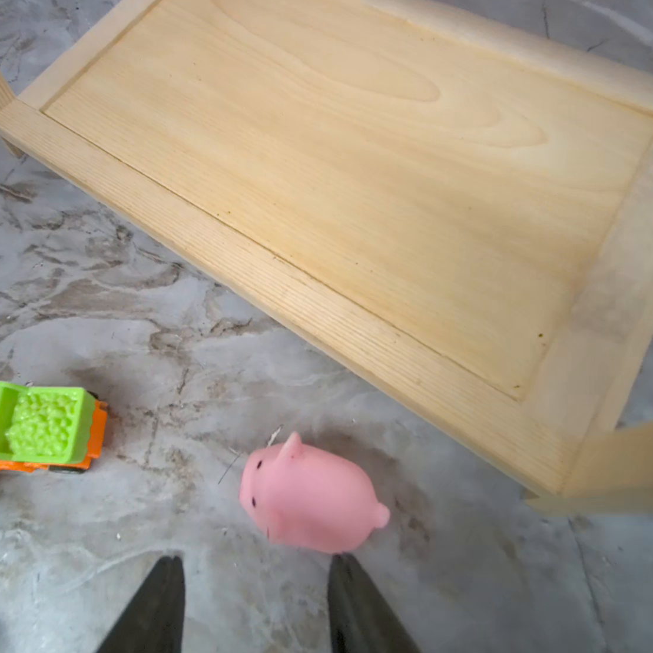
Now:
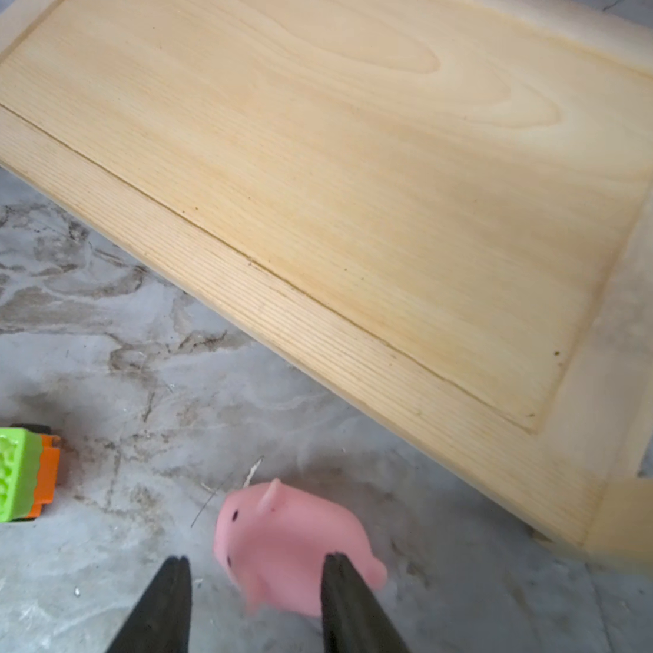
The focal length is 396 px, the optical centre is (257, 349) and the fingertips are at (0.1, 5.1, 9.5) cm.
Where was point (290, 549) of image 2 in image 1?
[306, 496]
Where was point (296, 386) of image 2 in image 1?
[312, 366]
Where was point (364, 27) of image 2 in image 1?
[374, 63]
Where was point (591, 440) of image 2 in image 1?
[569, 407]
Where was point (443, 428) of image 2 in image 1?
[439, 394]
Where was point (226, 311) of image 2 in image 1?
[254, 296]
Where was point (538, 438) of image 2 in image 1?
[523, 405]
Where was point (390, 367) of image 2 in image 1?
[394, 344]
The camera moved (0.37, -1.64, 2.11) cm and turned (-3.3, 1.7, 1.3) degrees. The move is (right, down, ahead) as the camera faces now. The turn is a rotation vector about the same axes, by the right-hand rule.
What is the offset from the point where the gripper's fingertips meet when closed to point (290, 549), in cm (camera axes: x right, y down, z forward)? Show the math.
Same point in image 1: (306, 496)
Lens distortion: small
Without the rotation = (306, 496) rotated by (3.3, -1.7, -1.3) degrees = (296, 469)
Shift in y = 469 − 549 = -80 px
Pixels from centre = 469 − 349 = 120 px
Depth = (focal length × move down − pixels from centre × move ahead) / shift = (396 × (-1.64) − 120 × 2.11) / (-80) = (-649.44 − 253.2) / (-80) = -902.64 / (-80) = 11.3 cm
Right of the camera ≈ 0.9 cm
Down from the camera ≈ 5.3 cm
From the fingertips = (right, down, depth) − fingertips = (0.9, 5.3, 11.3) − (0.1, 5.1, 9.5) = (0.8, 0.2, 1.8) cm
Between the fingers? maybe
